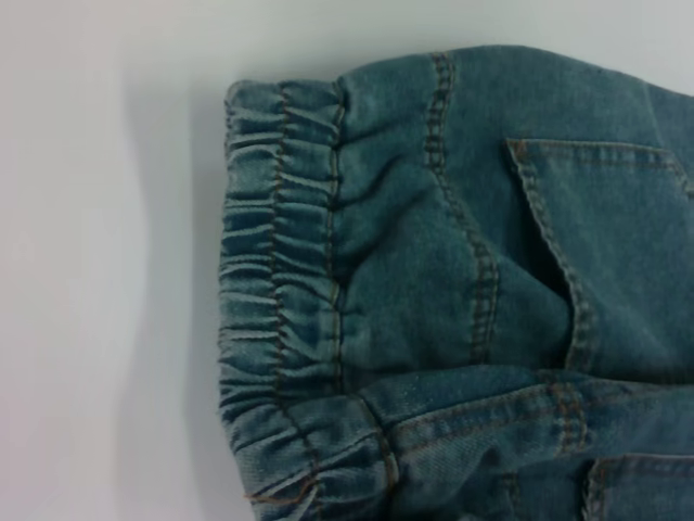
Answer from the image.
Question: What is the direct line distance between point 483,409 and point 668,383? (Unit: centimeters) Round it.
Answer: 11 centimetres

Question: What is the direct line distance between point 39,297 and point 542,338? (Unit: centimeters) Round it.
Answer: 19 centimetres

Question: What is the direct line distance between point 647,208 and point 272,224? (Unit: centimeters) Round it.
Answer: 20 centimetres

